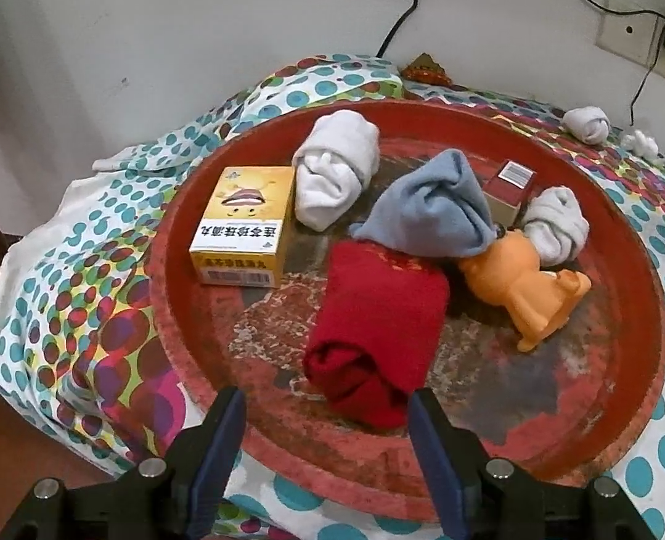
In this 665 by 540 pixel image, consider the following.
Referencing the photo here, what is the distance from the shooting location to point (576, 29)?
0.338 metres

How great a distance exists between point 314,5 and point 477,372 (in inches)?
18.73

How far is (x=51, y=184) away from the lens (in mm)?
775

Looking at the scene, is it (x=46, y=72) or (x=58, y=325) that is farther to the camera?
(x=46, y=72)

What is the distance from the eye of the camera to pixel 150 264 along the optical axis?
0.182 m

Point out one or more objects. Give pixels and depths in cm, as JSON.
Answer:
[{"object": "yellow box", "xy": [246, 225], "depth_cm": 21.1}, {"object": "orange toy", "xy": [523, 286], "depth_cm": 17.5}, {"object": "grey sock", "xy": [434, 219], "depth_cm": 16.3}, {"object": "small red box", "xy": [511, 182], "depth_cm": 24.7}, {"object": "round red tray", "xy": [634, 249], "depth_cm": 20.3}]

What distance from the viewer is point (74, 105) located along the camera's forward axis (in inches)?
23.11

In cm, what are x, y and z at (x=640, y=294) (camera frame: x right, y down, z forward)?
(20.4, 1.3, 18.8)

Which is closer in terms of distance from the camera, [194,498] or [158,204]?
[194,498]

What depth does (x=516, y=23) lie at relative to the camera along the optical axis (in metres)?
0.364

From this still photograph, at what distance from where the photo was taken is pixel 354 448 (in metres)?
0.156

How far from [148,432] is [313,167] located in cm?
18.4

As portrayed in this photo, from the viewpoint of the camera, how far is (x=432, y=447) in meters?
0.087

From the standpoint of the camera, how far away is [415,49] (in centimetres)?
43.3

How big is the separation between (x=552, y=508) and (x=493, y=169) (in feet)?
0.988

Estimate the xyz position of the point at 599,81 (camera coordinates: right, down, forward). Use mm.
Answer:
(368, -266, 376)

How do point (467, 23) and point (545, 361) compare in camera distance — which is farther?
point (467, 23)

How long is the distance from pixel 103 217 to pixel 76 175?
38.9cm
